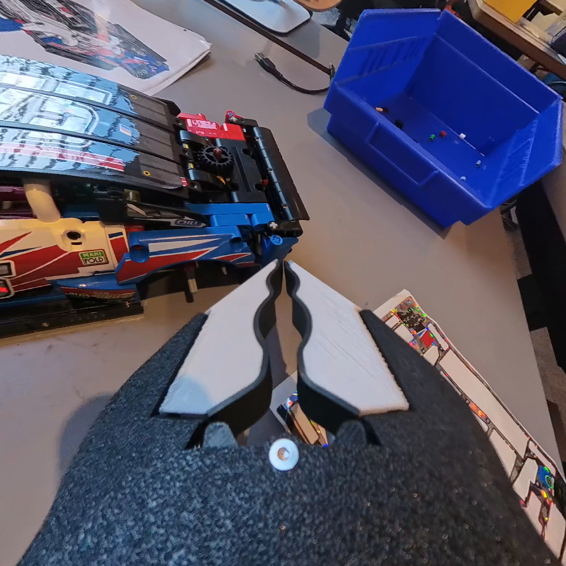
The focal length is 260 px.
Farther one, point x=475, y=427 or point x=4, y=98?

point x=4, y=98

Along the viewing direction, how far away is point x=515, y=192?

~23.2 cm

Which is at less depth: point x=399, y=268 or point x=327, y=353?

point x=327, y=353

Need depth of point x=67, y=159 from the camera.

~10.6 cm

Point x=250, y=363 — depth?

~7.5 cm

